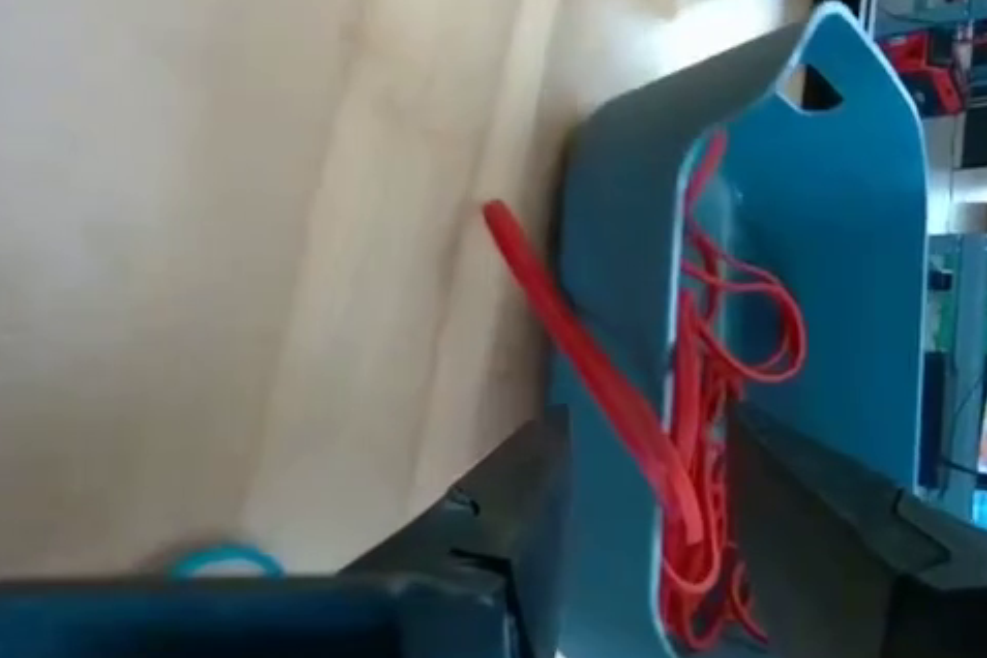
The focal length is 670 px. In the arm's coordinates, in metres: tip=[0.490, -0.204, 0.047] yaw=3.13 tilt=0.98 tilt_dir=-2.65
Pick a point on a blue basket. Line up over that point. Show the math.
Blue basket: at (814, 201)
Going straight down, the gripper lands at: (446, 424)
Gap right in the image ~ 0.111 m
Gap up in the image ~ 0.062 m
Image right, in the arm's axes = (cos(yaw), sin(yaw)) = (cos(3.13), sin(3.13)) = (-1.000, 0.012)
Image up, in the arm's axes = (-sin(yaw), cos(yaw)) = (-0.012, -1.000)
Move = gap right * image right + gap up * image up = 0.111 * (-1.000, 0.012) + 0.062 * (-0.012, -1.000) = (-0.112, -0.061) m
New position = tip + move = (0.490, -0.204) + (-0.112, -0.061) = (0.378, -0.265) m
Distance to move = sqrt((-0.112)**2 + (-0.061)**2) = 0.128 m
Already lined up (within 0.02 m)? 0.128 >= 0.02, so no
